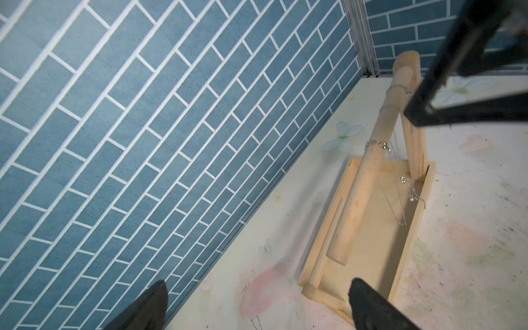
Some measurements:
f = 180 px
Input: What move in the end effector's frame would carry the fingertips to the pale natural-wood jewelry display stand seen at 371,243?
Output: 222mm to the right, 184mm down, 205mm forward.
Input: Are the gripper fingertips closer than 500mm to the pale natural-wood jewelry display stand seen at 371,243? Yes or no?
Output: Yes.
